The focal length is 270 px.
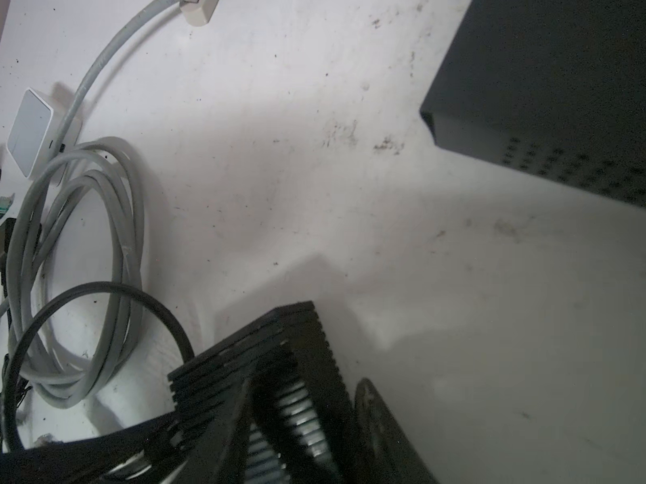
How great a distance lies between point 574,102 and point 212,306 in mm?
157

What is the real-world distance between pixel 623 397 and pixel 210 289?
0.16 m

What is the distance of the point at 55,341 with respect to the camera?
0.22 m

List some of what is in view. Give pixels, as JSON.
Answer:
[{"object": "coiled grey cable", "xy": [85, 251]}]

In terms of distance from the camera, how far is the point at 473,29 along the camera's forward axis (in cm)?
8.3

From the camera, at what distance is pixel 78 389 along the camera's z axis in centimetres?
17.2

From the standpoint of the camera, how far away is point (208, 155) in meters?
0.16

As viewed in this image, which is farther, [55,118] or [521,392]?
[55,118]

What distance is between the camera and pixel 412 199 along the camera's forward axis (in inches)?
4.25

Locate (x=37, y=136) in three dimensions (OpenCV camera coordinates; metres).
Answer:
(-0.271, -0.094, 0.237)

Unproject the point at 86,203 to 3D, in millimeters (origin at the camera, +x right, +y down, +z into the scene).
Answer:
(-205, -32, 220)

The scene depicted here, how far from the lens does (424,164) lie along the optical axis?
0.11 meters

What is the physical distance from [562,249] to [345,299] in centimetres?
7.2

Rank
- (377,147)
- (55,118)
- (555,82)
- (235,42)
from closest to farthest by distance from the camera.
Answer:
(555,82) → (377,147) → (235,42) → (55,118)

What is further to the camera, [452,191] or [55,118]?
[55,118]

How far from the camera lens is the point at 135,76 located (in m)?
0.21

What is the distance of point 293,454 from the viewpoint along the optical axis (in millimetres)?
88

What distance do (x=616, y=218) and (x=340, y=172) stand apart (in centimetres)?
8.8
